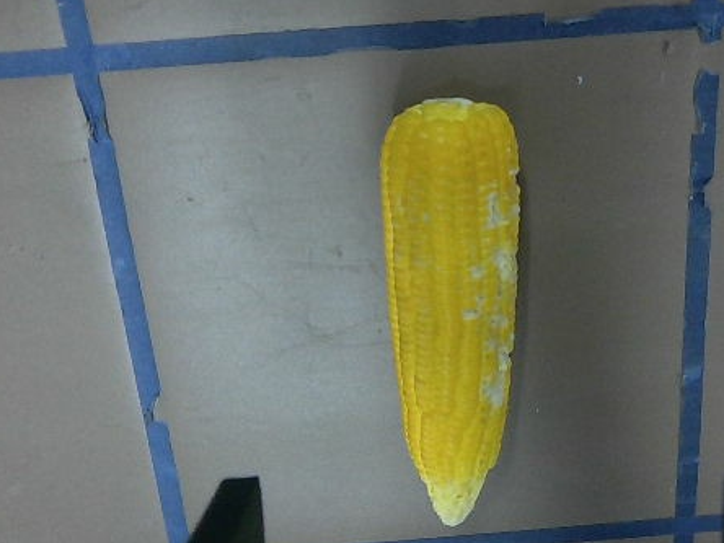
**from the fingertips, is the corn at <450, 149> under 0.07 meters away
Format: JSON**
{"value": false}

